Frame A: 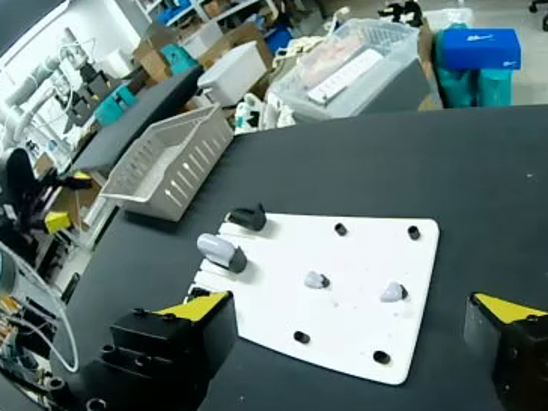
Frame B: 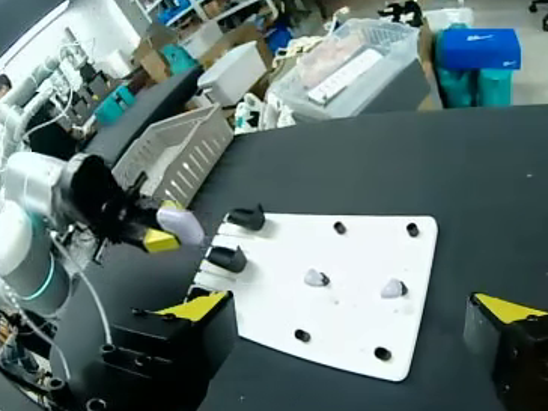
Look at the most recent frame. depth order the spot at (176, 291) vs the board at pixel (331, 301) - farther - the spot at (176, 291)
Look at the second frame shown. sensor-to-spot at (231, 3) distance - 3368 mm
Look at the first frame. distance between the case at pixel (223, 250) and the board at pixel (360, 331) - 172 mm
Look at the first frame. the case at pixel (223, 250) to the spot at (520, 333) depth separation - 295 mm
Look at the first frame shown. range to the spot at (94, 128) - 2863 mm
